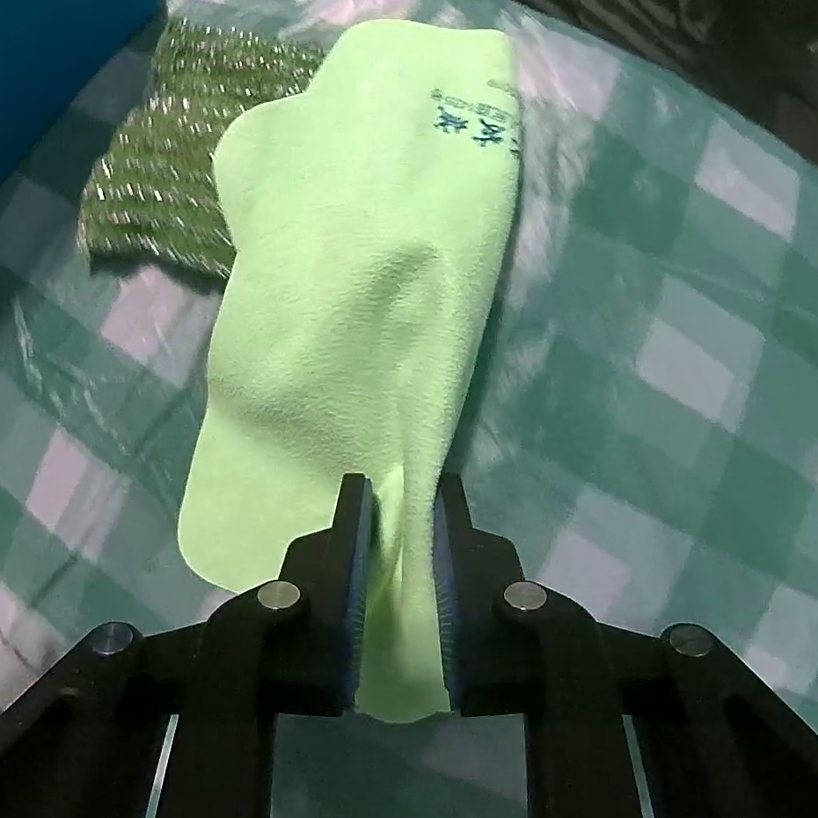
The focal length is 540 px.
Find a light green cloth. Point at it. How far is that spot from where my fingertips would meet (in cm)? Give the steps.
Where the fingertips would meet: pixel (403, 506), depth: about 12.9 cm
Light green cloth: pixel (365, 191), depth: about 11.7 cm
Forward = object depth - fingertip depth = 11.7 - 12.9 = -1.2 cm
Right of the fingertips: about -0.9 cm
Down from the fingertips: about -7.3 cm
Total distance = sqrt(forward^2 + right^2 + down^2) = sqrt((-1.2)^2 + (-0.9)^2 + (-7.3)^2) = 7.5 cm
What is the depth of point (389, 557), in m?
0.117
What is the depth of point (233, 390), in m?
0.124
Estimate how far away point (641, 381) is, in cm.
12.8
